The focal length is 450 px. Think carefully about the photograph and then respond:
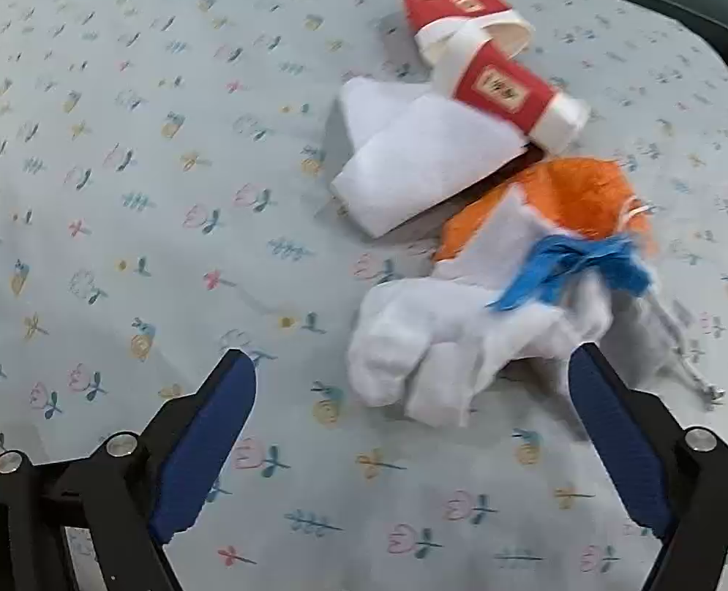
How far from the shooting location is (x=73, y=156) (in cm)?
24.4

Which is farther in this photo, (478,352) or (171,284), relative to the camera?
(171,284)

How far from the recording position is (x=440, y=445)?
0.203 metres

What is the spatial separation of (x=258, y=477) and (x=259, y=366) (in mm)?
53

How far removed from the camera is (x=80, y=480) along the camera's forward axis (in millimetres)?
68

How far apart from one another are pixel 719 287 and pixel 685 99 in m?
0.188

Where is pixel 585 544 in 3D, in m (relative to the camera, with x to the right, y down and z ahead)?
(0.107, 0.133, 0.185)

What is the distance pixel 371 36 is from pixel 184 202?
0.185 m

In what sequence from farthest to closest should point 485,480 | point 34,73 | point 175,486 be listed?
point 34,73 → point 485,480 → point 175,486

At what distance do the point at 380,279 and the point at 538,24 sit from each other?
27.6 centimetres

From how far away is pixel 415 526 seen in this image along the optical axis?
189 mm

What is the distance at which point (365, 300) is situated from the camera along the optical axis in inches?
8.36

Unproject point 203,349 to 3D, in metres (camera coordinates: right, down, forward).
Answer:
(-0.079, 0.028, 0.212)

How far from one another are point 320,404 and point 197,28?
288 millimetres

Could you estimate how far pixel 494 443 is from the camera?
0.204m

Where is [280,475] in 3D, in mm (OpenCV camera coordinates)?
(-39, 83, 194)

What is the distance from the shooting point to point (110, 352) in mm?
207

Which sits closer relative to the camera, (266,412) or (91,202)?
(266,412)

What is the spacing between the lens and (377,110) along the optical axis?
0.235 m

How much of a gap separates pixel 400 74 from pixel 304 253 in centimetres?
14.7

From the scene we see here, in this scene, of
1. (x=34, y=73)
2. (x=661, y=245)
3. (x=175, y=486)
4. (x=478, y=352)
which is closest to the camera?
(x=175, y=486)

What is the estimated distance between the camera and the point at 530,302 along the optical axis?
18.3 cm
